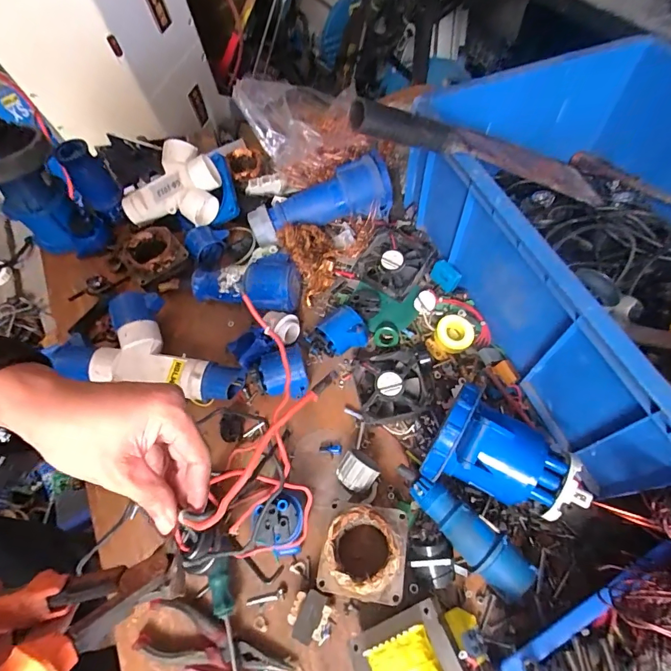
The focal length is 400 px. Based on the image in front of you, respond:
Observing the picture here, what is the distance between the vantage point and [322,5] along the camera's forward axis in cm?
148.9

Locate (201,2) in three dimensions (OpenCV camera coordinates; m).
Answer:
(-0.396, -0.991, 1.192)

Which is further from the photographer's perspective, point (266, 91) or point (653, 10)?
point (653, 10)

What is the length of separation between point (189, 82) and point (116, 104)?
22.9 cm

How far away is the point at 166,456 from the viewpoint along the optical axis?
30.1cm

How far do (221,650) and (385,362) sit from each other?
1.111 ft

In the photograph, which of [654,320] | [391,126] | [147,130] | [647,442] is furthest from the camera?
[147,130]

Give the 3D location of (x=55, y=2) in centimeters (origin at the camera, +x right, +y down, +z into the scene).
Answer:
(-56.3, -67.1, 80.9)

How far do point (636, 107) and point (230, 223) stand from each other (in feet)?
2.053

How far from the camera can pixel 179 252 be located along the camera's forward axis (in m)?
0.586

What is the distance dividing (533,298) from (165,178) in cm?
53.2

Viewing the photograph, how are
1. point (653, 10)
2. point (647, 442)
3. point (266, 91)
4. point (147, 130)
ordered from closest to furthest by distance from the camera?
1. point (647, 442)
2. point (266, 91)
3. point (653, 10)
4. point (147, 130)

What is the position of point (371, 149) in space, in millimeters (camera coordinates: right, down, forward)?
(51, -263, 569)

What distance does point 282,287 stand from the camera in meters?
0.518

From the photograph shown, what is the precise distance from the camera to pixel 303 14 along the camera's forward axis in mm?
1570

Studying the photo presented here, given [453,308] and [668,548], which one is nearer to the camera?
[668,548]

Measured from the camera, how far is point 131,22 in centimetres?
104.4

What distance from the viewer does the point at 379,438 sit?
0.482 metres

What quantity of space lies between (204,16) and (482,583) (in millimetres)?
1584

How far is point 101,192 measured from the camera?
626mm

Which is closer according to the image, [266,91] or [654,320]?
[654,320]

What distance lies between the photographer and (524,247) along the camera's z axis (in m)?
0.373

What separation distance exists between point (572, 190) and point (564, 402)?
0.282m
